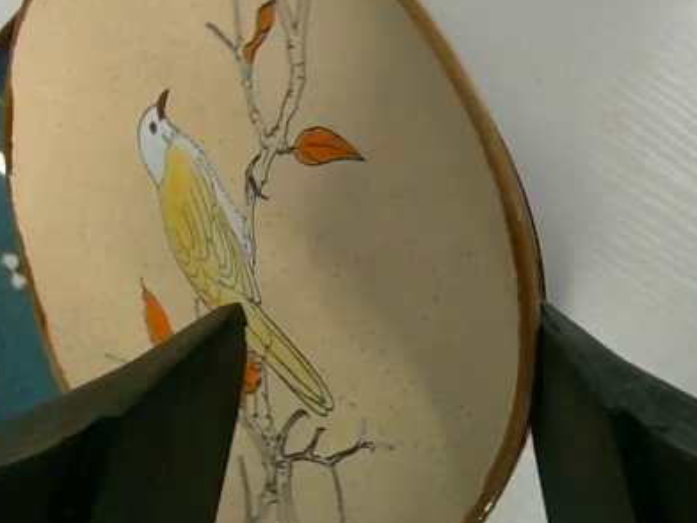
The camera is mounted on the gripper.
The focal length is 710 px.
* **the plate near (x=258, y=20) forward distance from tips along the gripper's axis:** 6 centimeters.
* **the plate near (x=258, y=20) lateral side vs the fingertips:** Left.
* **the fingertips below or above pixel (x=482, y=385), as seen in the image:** Above.
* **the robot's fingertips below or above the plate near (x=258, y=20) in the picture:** Below.
